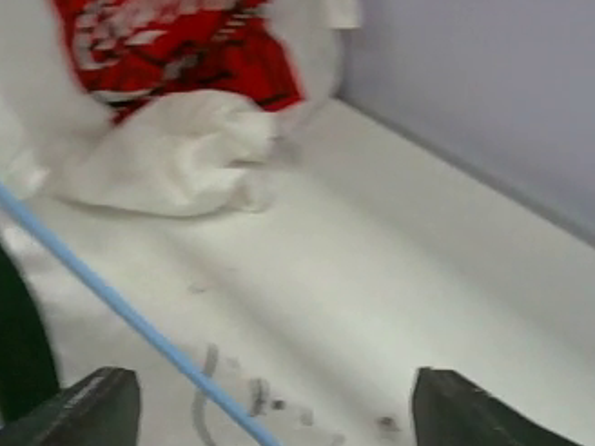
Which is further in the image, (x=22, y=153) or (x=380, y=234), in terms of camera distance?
(x=380, y=234)

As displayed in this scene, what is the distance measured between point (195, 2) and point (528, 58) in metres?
0.322

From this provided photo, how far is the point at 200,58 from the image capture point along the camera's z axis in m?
0.759

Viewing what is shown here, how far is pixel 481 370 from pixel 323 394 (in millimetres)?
116

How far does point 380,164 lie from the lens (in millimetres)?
719

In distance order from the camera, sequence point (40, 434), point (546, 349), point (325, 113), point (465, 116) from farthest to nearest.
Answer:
point (325, 113) > point (465, 116) > point (546, 349) > point (40, 434)

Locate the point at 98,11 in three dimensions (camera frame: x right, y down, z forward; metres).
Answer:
(-0.180, -0.190, 0.657)

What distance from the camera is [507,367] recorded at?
51.5 cm

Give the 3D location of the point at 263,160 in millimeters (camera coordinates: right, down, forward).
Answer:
(-33, -60, 712)

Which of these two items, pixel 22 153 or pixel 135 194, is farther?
pixel 135 194

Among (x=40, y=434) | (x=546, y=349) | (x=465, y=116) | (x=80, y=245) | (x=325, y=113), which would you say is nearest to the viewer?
(x=40, y=434)

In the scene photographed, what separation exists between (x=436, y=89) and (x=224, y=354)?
1.202 ft

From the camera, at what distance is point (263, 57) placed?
0.770 metres

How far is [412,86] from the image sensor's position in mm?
763

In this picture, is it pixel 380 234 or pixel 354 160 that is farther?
pixel 354 160

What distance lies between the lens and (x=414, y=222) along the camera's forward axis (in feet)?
2.125

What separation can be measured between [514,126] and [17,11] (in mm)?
446

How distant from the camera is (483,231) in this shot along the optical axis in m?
0.635

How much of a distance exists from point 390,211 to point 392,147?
10.5cm

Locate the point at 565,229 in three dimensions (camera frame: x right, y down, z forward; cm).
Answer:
(23.7, 0.6, 64.2)

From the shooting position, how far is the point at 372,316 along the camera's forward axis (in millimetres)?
557

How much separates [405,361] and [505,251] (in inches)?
6.13

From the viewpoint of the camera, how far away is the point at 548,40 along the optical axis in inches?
24.19
